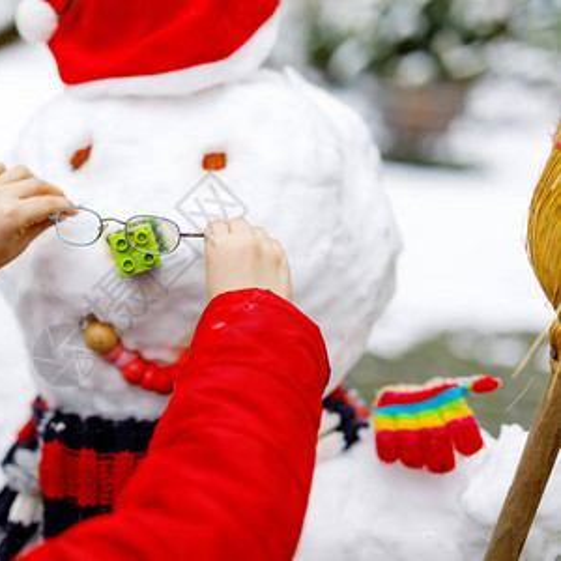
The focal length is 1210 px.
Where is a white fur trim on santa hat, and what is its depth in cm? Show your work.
Pixel: (193, 73)
Edges: (70, 92), (273, 45)
Span in the image = sqrt((273 - 70)^2 + (92 - 45)^2) = 208 px
Physical span ≈ 15.6 cm
Depth = focal length * physical span / span in the image = 1210 * 15.6 / 208 = 90.8 cm
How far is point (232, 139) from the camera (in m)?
0.890
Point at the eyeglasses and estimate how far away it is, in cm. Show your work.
Pixel: (133, 229)
Edges: (51, 219), (202, 236)
Span in the image = sqrt((202 - 51)^2 + (236 - 219)^2) = 152 px
Physical span ≈ 11.0 cm
Depth = focal length * physical span / span in the image = 1210 * 11.0 / 152 = 87.6 cm
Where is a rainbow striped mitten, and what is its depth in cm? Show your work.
Pixel: (429, 421)
Edges: (376, 442), (498, 386)
Span in the image = sqrt((498 - 376)^2 + (442 - 386)^2) = 134 px
Physical span ≈ 9.9 cm
Depth = focal length * physical span / span in the image = 1210 * 9.9 / 134 = 89.4 cm
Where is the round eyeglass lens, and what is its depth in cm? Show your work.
Pixel: (154, 234)
Edges: (126, 229), (180, 240)
Span in the image = sqrt((180 - 126)^2 + (240 - 229)^2) = 55 px
Physical span ≈ 3.9 cm
Depth = focal length * physical span / span in the image = 1210 * 3.9 / 55 = 85.8 cm
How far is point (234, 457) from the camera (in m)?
0.709
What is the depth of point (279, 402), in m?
0.727
